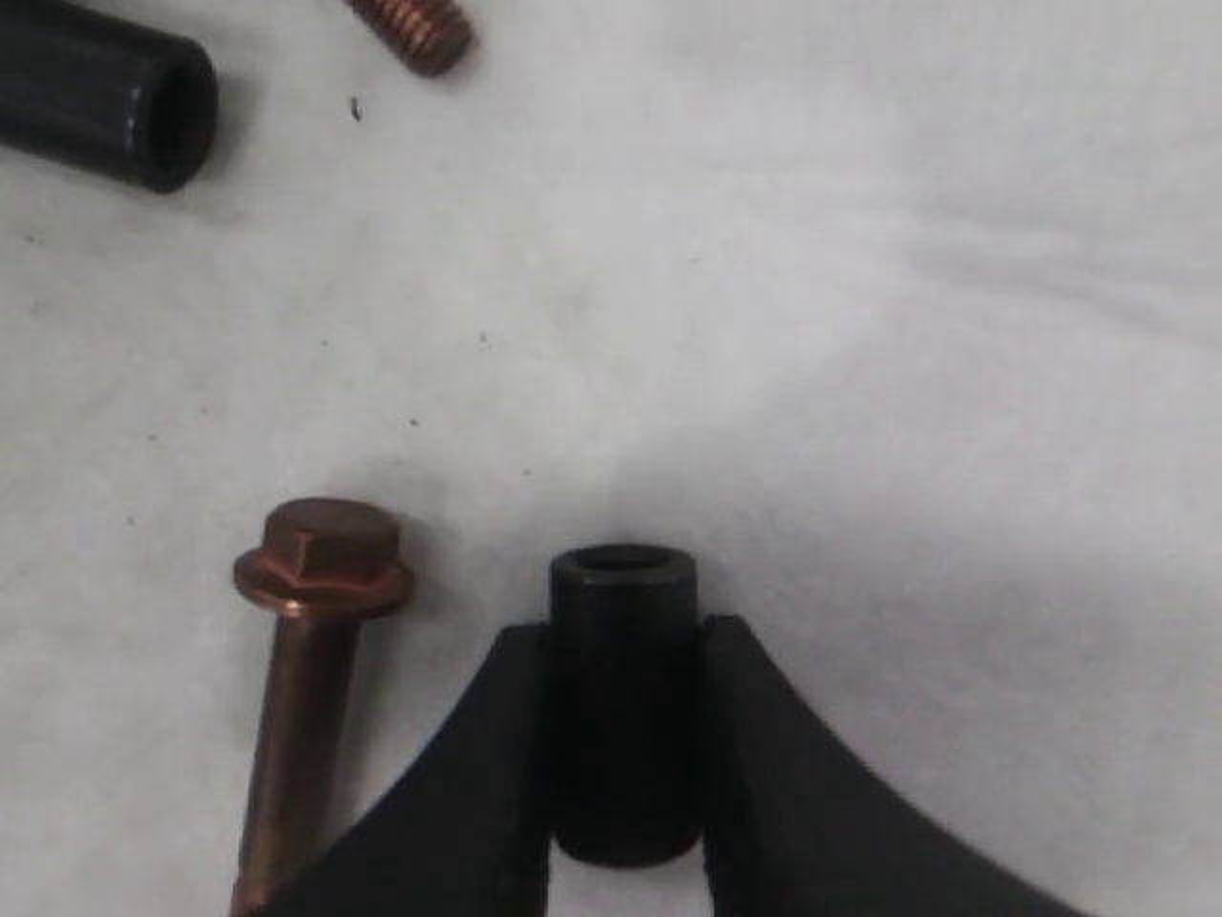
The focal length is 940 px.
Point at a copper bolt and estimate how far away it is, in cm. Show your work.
Pixel: (310, 669)
Opposite edges: (320, 840), (324, 498)
Apparent span = sqrt((324 - 320)^2 + (840 - 498)^2) = 342 px
Actual span ≈ 4.0 cm
Distance = focal length * actual span / apparent span = 940 * 4.0 / 342 = 11.0 cm
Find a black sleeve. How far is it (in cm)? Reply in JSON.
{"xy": [625, 583], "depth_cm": 9.8}
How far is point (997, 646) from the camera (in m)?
0.113
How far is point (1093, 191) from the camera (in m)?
0.106
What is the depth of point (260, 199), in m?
0.107
